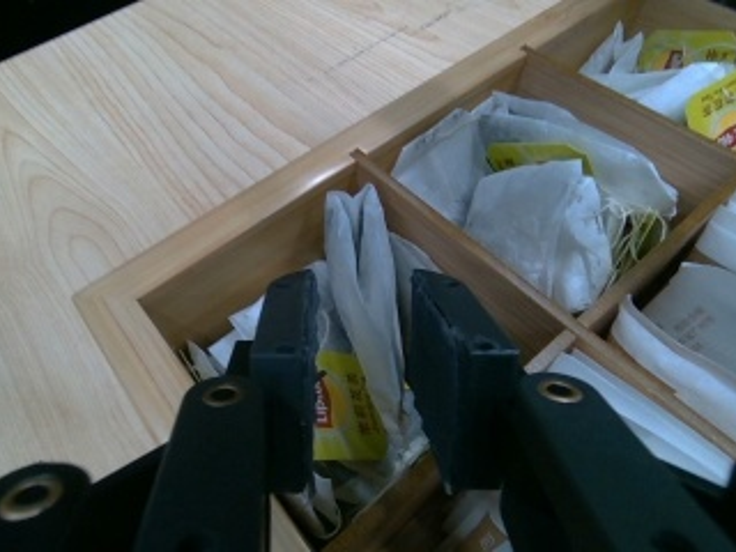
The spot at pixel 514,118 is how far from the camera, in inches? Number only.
6.0

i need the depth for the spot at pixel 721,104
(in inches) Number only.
6.6

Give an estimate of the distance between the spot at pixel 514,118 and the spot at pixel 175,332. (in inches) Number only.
4.5

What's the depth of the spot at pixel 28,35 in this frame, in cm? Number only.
33.8

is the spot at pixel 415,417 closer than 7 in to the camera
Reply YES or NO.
YES.

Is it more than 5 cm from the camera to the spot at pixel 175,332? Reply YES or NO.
YES.

